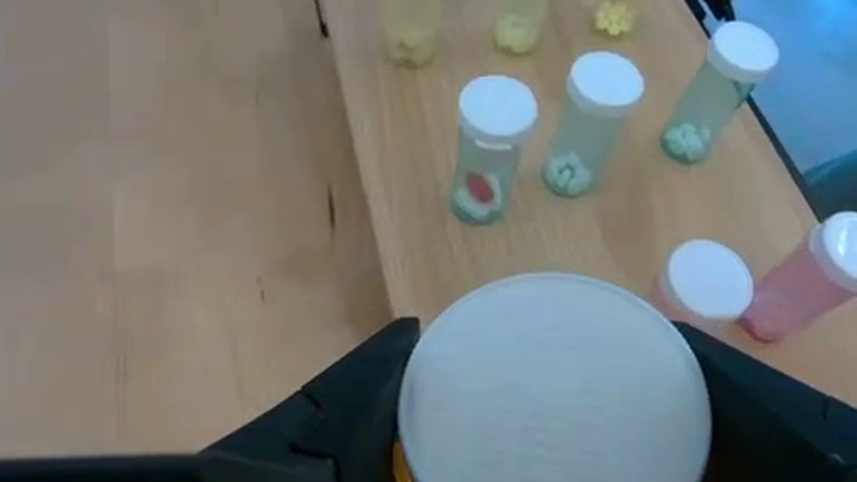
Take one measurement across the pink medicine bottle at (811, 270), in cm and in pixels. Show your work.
True size ≈ 2.4 cm
Edge pixels: (799, 247), (831, 308)
Size in pixels = √((831 − 799)² + (308 − 247)²) = 69 px
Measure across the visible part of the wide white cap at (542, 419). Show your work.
True size ≈ 4.4 cm
Edge pixels: (401, 429), (709, 409)
Size in pixels = √((709 − 401)² + (429 − 409)²) = 309 px
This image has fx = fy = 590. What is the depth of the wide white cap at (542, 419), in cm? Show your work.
Depth = focal length × true size ÷ size in pixels = 590 × 4.4 ÷ 309 = 8.4 cm
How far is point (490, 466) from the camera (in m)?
0.080
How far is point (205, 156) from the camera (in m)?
0.300
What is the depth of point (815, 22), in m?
1.782
